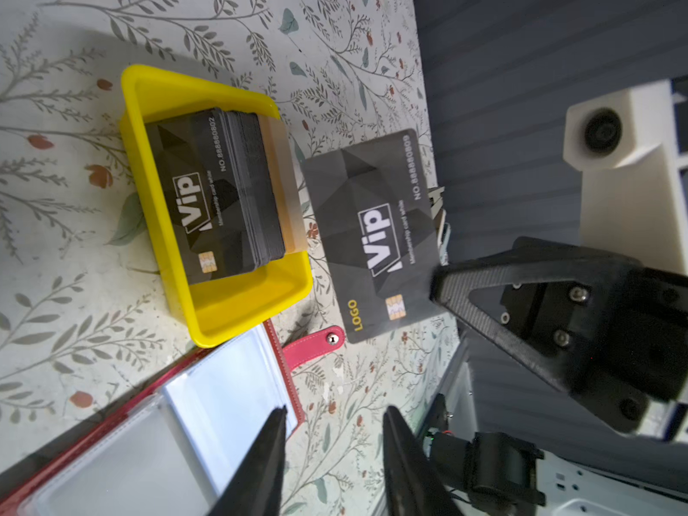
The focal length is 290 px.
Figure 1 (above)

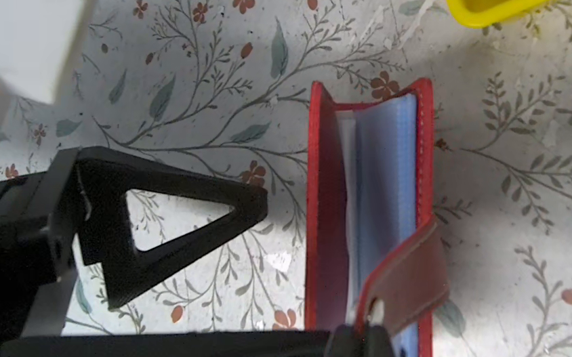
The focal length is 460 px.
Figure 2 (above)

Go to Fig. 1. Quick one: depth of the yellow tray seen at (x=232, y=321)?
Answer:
About 0.164 m.
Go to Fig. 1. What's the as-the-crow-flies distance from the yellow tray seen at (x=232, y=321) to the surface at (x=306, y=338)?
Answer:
Around 0.094 m, point to point.
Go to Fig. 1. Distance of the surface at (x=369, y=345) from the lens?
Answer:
Around 0.351 m.
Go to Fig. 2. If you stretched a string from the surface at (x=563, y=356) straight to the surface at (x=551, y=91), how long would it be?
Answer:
It comes to 0.094 m.
